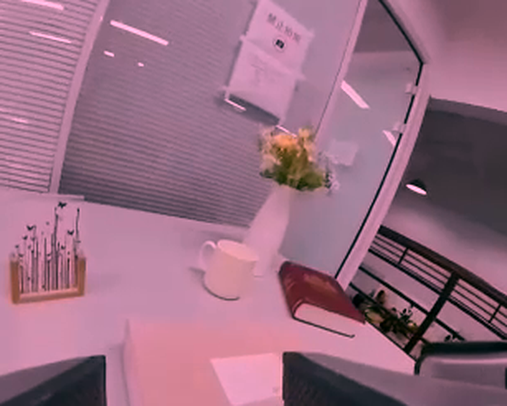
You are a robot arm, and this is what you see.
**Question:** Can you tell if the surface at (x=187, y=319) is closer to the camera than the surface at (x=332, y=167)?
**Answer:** yep

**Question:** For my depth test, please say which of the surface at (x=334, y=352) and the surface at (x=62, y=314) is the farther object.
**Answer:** surface at (x=334, y=352)

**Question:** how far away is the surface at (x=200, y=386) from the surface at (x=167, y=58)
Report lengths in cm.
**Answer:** 94.5

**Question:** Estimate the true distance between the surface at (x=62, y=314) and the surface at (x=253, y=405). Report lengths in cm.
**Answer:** 24.9

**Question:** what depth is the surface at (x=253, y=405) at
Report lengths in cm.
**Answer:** 17.5

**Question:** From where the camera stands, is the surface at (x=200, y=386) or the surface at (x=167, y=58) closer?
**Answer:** surface at (x=200, y=386)

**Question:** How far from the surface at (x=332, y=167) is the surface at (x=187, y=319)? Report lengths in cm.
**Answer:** 44.7

